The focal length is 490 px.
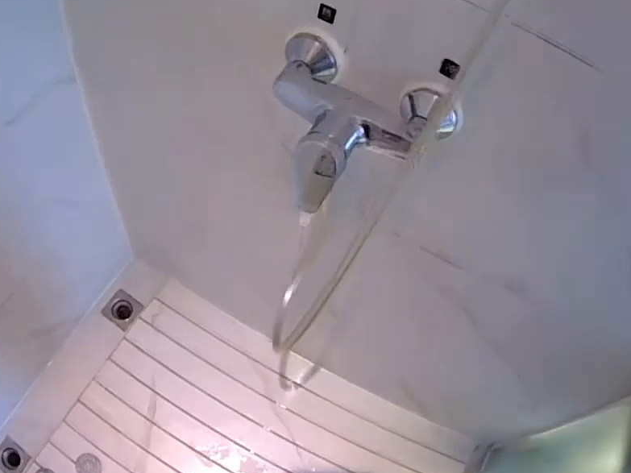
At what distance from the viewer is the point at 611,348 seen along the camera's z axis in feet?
2.288

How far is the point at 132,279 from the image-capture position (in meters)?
1.463

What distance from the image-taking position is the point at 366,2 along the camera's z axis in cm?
47.1

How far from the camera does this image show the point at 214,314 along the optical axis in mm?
1437

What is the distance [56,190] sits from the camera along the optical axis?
0.929 meters

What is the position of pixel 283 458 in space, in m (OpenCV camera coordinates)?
(-0.090, 0.605, 1.240)

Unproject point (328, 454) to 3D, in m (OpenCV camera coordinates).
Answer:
(0.032, 0.600, 1.257)

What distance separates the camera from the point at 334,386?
53.98 inches

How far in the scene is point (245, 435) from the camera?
126.2 centimetres

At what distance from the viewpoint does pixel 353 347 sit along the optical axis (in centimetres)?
121.1

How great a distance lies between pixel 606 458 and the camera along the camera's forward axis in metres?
0.815

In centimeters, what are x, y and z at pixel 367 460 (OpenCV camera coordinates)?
(13.5, 62.0, 125.0)
